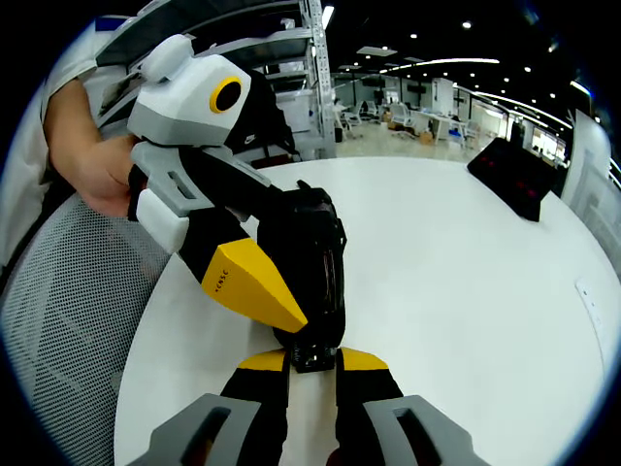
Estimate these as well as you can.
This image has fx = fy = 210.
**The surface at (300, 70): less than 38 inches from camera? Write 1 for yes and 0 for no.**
0

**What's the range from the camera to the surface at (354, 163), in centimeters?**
43.3 centimeters

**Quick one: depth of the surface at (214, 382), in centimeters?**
11.8 centimeters

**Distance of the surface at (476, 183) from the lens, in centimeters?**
33.0 centimeters

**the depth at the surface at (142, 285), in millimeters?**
196 millimeters

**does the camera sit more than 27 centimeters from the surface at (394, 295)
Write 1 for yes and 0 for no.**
0

